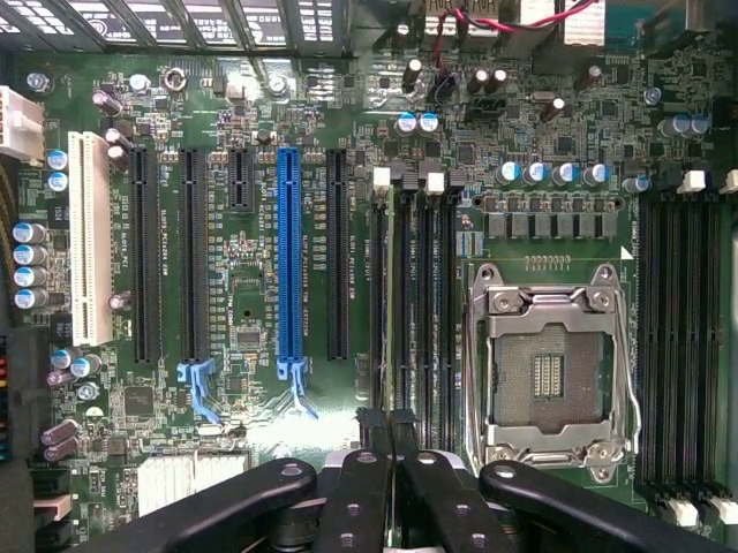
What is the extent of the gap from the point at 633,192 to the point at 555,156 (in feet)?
0.133

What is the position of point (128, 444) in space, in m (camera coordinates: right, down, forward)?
(-0.105, 0.071, 0.198)

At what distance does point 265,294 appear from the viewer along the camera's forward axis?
0.656 feet

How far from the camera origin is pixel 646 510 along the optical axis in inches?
8.41

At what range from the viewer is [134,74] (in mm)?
193

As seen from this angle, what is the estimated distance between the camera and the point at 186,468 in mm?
193

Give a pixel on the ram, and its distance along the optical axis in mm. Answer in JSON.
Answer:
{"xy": [390, 305], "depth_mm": 200}

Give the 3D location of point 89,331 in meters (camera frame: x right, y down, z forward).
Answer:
(-0.113, 0.020, 0.182)

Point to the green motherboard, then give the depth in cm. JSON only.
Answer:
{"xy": [248, 311], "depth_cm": 19.9}

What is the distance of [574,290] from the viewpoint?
0.206 m

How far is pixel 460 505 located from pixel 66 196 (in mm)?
195

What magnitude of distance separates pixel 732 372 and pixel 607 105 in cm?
14.0

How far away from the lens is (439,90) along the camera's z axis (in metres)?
0.190

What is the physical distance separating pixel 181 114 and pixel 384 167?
91 millimetres

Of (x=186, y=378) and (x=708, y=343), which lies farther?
(x=708, y=343)

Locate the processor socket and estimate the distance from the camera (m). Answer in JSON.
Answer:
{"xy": [551, 370], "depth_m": 0.206}

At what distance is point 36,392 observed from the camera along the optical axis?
0.182 m

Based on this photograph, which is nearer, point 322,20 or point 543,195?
point 322,20

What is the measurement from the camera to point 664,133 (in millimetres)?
210
